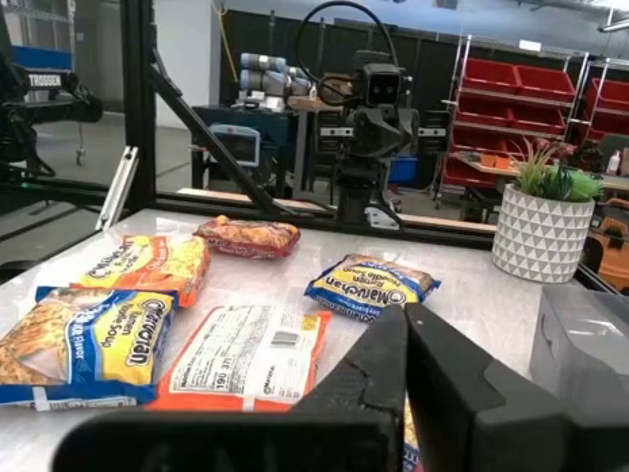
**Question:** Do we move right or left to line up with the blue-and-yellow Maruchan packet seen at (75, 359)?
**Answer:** Left

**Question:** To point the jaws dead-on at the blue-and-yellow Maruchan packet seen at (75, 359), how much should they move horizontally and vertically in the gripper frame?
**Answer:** 210 millimeters to the left, then 126 millimeters down

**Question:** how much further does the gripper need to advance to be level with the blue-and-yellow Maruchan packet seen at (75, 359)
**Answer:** Approximately 162 millimeters

